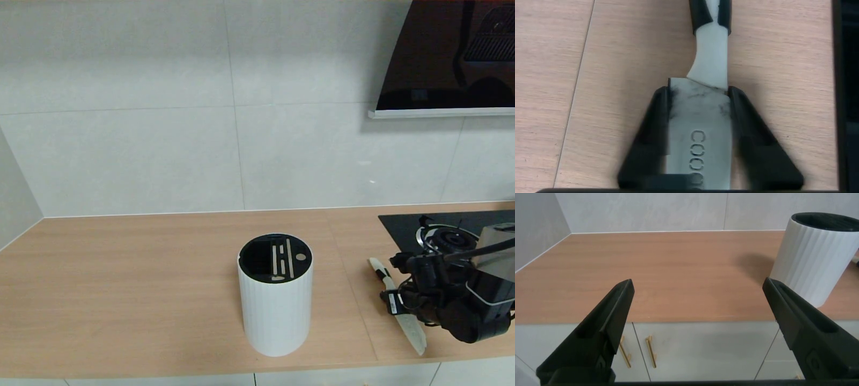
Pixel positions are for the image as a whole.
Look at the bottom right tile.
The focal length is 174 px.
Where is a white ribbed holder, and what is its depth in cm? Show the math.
Position in the image: (816, 257)
Edges: (785, 231), (845, 268)
Apparent size = sqrt((845 - 785)**2 + (268 - 231)**2) = 70 px
Physical size ~ 15.3 cm
Depth = focal length * physical size / apparent size = 174 * 15.3 / 70 = 38.0 cm
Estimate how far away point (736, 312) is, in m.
0.44
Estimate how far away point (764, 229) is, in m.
0.91
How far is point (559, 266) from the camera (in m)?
0.64
